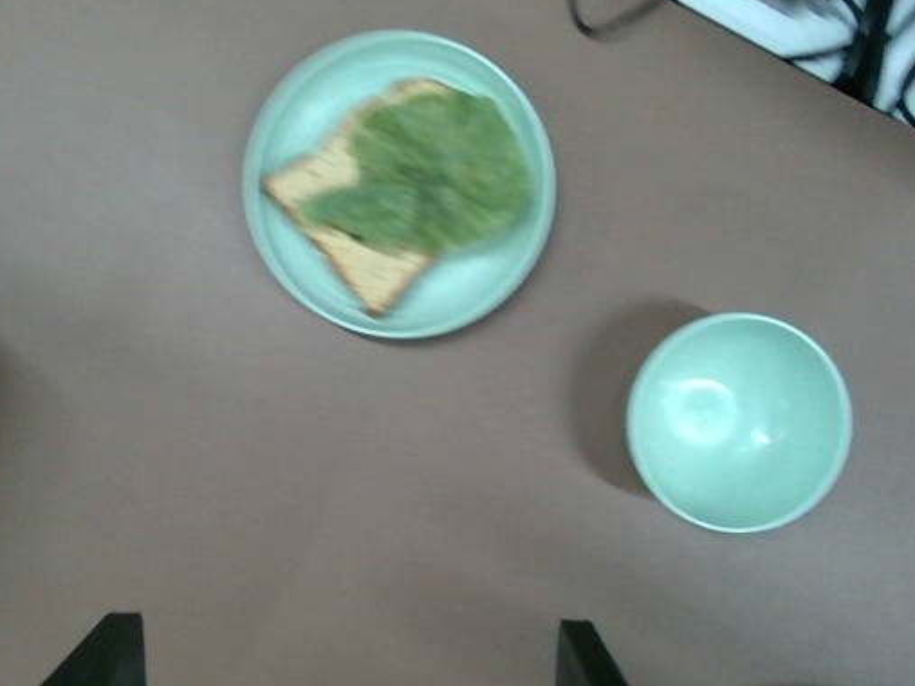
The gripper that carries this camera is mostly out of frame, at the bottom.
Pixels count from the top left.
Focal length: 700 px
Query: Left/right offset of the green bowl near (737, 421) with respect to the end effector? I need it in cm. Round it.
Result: 24 centimeters to the right.
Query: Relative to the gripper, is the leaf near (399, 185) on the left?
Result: No.
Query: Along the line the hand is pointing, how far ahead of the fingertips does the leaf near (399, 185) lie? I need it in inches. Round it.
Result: 12 inches.
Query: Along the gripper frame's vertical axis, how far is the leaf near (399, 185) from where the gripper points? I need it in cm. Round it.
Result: 17 centimeters up.
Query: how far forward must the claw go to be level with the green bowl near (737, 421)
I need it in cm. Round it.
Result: 30 centimeters.
